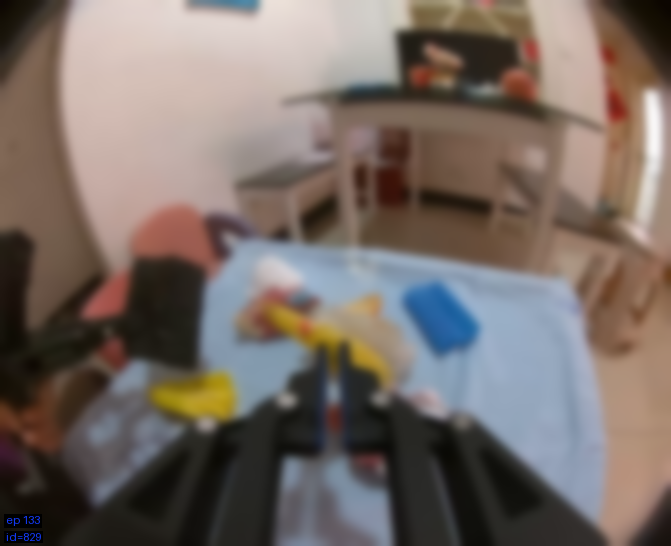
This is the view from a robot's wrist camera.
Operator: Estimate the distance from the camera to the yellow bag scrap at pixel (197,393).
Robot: 19.6 cm
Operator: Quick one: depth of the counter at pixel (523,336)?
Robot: 22.1 cm
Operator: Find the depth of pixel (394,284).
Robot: 31.6 cm
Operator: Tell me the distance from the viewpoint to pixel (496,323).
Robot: 24.3 cm
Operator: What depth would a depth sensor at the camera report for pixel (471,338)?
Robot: 22.8 cm
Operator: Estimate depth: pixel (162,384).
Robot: 21.6 cm
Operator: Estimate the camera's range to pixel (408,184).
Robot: 170.5 cm
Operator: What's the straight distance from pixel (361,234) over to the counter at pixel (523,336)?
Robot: 131.7 cm
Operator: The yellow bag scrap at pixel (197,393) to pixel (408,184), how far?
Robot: 184.3 cm
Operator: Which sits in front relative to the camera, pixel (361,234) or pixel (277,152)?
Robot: pixel (277,152)
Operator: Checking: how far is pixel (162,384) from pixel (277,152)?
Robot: 128.8 cm
